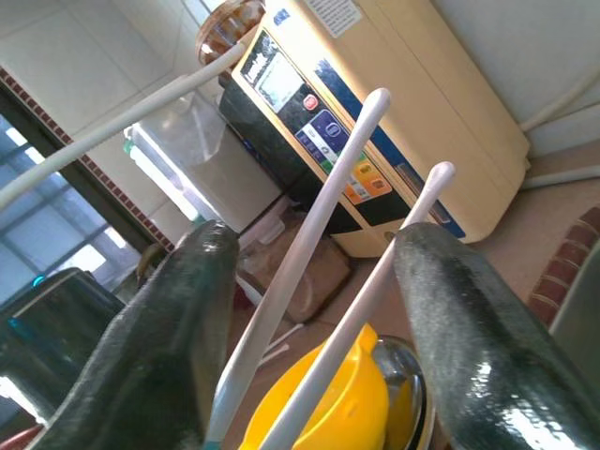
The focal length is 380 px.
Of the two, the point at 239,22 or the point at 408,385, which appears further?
the point at 239,22

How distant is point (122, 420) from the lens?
0.057 m

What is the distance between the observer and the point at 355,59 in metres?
0.302

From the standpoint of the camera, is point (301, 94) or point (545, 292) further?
point (301, 94)

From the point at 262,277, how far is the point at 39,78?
0.802 metres

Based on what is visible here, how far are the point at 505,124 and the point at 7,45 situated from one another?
3.493 ft

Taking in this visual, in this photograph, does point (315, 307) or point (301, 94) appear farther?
point (315, 307)

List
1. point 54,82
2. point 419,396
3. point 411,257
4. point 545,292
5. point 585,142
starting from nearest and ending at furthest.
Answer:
point 411,257 → point 419,396 → point 545,292 → point 585,142 → point 54,82

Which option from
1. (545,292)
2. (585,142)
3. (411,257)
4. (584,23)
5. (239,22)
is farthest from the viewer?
(239,22)

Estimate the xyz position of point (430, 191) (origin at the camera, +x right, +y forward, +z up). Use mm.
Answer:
(45, 129, 9)

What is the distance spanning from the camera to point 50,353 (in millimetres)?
409

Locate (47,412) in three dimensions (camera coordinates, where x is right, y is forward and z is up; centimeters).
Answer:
(-27.5, 40.7, -21.4)

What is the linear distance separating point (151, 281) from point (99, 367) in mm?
17

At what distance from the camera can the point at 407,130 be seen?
1.021 ft

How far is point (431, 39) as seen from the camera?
33.8 cm

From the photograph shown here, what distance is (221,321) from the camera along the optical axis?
0.076 metres

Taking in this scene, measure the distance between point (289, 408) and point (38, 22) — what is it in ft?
3.723

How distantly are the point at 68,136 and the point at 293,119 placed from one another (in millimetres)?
737

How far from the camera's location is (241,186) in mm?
508

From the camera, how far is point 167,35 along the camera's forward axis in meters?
0.848

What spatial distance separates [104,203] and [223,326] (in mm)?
981

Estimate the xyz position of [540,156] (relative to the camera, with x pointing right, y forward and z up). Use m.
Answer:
(0.262, 0.402, 0.067)

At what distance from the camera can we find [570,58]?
328 millimetres
